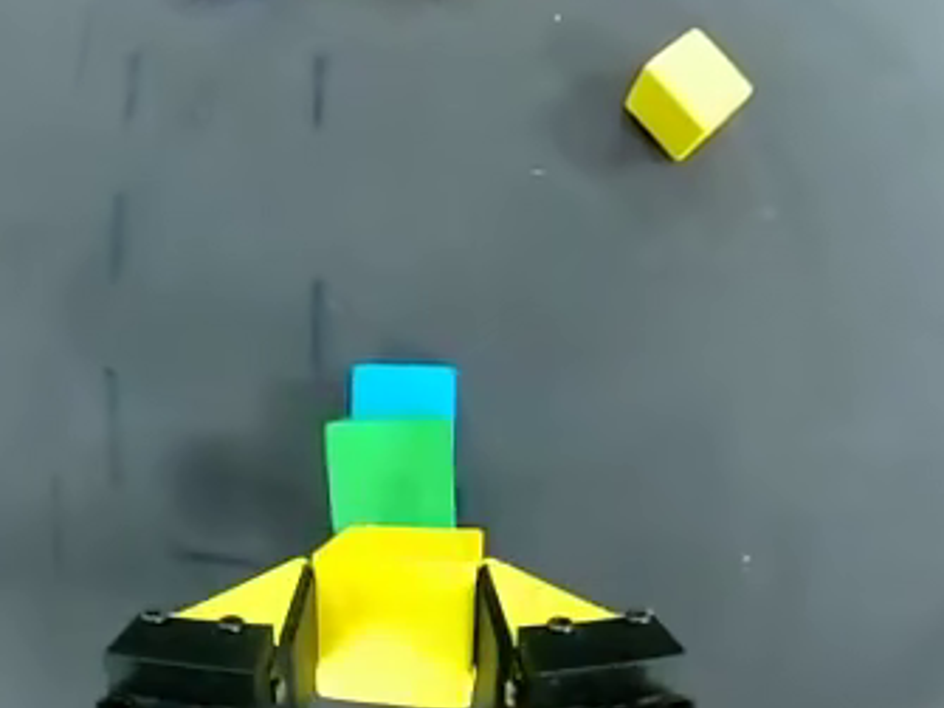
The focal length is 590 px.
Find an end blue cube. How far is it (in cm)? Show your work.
Position in the image: (387, 387)
Endpoints: (350, 392), (455, 392)
Size in pixels = 455 - 350 = 105 px
Physical size: about 3.0 cm
Distance = focal length * physical size / size in pixels = 590 * 3.0 / 105 = 16.9 cm
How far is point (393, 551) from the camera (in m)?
0.106
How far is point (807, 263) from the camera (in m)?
0.186
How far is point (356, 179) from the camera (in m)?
0.206
